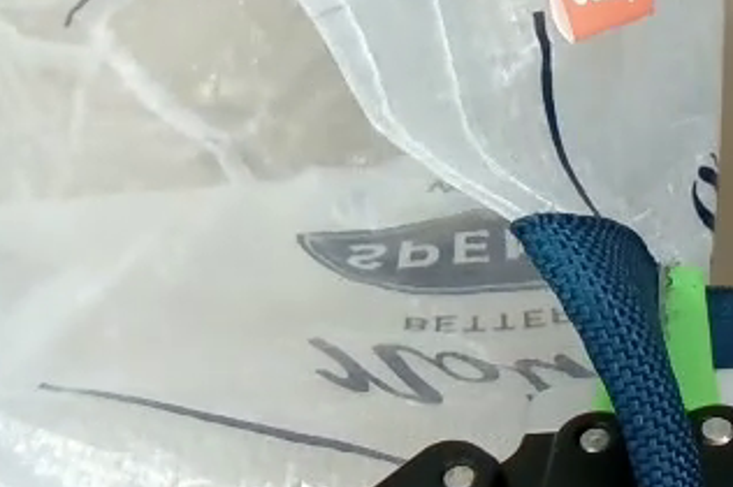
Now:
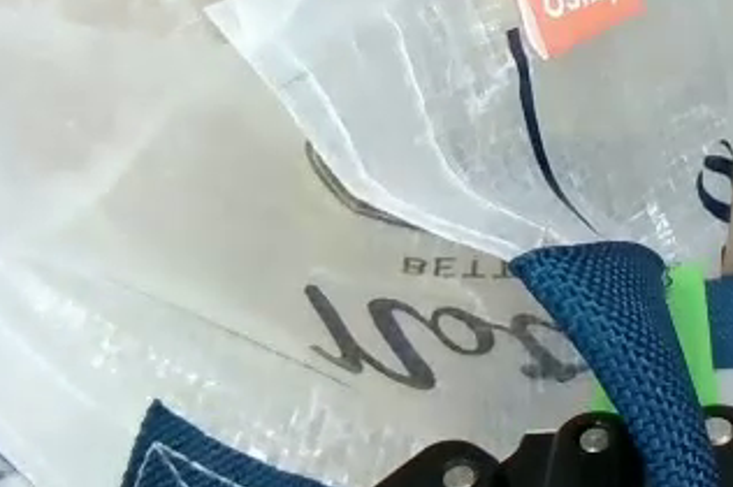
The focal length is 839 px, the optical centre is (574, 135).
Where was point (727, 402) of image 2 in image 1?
on the gripper
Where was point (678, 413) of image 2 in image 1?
on the gripper
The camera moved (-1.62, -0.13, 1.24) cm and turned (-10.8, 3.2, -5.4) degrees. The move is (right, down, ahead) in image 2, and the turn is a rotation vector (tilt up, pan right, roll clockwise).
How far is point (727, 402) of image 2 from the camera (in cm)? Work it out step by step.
Match in image 1: it moves with the camera, so can't triangulate
Depth by eye ≈ 11.5 cm
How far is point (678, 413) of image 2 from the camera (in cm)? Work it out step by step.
Match in image 1: it moves with the camera, so can't triangulate
Depth by eye ≈ 10.4 cm
